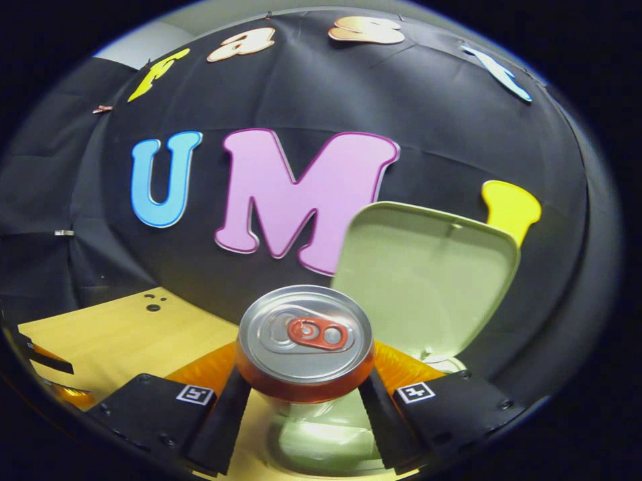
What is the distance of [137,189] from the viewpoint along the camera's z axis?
0.468 meters

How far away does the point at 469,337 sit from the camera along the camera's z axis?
0.596 feet

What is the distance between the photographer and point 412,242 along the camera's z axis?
6.95 inches

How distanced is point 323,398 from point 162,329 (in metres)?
0.662

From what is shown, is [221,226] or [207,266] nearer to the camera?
[221,226]

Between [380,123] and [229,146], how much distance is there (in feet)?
1.035

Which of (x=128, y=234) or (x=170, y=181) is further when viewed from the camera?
(x=128, y=234)

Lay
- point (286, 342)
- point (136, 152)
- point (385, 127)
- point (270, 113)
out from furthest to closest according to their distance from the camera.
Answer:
point (136, 152), point (270, 113), point (385, 127), point (286, 342)

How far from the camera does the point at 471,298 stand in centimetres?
17.4

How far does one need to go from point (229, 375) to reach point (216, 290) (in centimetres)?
52.4

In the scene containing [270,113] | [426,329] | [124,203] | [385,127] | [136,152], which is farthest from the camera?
[124,203]

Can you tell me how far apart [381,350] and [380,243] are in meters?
0.101

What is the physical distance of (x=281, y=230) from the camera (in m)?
0.415

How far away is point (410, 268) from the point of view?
182 mm

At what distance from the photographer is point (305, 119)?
0.355 m

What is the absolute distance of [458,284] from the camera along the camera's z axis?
0.175 meters

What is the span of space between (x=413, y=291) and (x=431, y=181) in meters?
0.249

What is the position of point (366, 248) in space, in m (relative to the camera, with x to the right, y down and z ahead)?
(0.040, 0.007, 0.184)

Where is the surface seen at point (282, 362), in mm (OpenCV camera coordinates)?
(-15, 58, 76)

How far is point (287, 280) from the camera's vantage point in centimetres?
44.6

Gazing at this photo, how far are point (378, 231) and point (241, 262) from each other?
1.232ft

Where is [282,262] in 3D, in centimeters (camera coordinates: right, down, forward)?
(-7.9, 5.1, 43.6)

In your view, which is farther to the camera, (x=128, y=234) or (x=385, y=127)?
(x=128, y=234)
